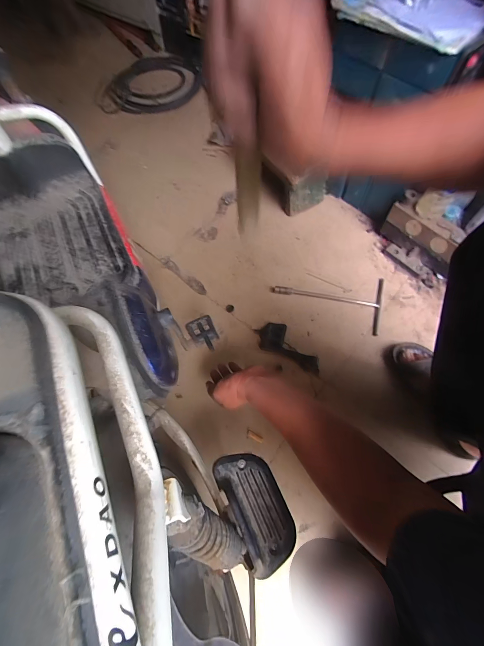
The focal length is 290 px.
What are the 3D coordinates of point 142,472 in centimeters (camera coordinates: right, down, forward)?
(-8.0, 12.1, 22.9)

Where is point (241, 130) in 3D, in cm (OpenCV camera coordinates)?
(-0.1, -15.5, 24.4)

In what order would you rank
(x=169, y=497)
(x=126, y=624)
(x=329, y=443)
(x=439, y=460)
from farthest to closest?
(x=439, y=460)
(x=329, y=443)
(x=169, y=497)
(x=126, y=624)

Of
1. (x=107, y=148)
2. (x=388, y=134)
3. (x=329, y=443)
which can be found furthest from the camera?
(x=107, y=148)

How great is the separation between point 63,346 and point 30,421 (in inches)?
2.34

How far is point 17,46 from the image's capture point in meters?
1.36

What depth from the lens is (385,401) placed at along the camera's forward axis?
0.69 meters

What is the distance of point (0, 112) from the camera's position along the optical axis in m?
0.52

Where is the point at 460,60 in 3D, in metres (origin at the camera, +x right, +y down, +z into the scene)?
(0.432, -0.516, 0.609)

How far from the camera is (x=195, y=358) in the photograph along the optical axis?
2.468 feet

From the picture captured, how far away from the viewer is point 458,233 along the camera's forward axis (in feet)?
2.52

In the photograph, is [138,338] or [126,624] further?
[138,338]

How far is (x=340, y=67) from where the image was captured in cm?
72.1

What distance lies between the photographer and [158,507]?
206 mm

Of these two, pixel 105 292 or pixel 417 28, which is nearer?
pixel 105 292

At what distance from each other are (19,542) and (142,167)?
1.20 metres

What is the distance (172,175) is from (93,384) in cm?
98.4

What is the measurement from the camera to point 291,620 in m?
0.74

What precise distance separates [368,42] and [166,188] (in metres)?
0.67

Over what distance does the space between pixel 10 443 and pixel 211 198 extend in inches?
39.73

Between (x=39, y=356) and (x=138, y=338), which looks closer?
(x=39, y=356)

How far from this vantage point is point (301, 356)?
754mm

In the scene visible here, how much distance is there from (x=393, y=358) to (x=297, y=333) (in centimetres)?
24.3
